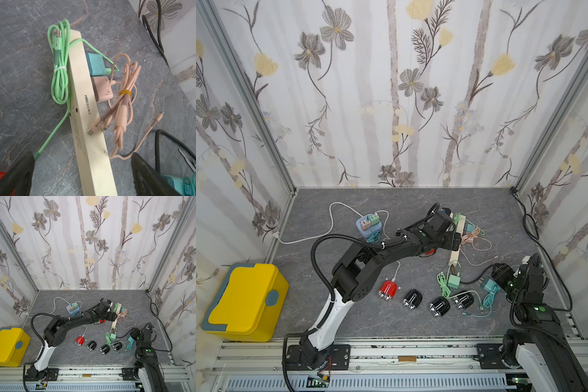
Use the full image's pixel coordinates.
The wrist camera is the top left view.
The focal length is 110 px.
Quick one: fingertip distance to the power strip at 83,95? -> 2.8 inches
